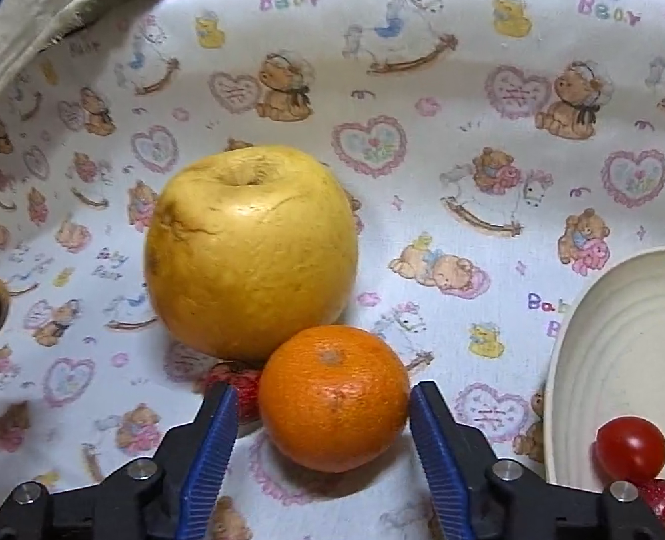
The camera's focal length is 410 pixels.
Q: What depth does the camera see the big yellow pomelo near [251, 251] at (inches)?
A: 5.1
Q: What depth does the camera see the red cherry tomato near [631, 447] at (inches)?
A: 3.8
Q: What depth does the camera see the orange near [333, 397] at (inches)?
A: 4.4
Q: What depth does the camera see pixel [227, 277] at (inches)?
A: 5.1
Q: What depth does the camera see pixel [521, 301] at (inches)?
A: 7.0
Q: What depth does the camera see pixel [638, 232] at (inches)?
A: 6.6
